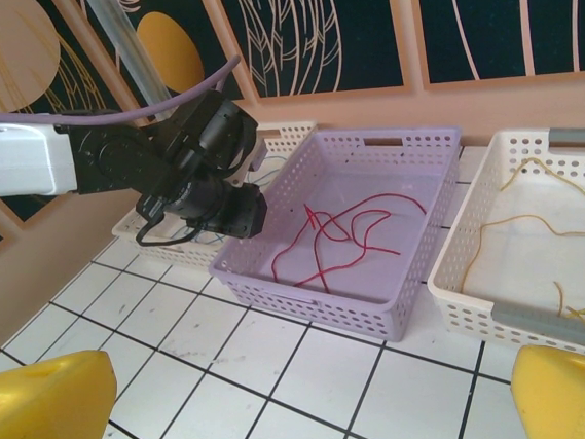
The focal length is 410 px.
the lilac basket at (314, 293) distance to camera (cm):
45.0
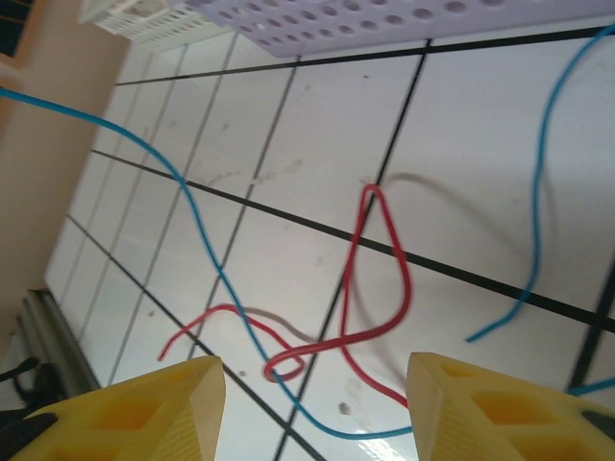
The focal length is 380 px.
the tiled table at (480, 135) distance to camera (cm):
15.7
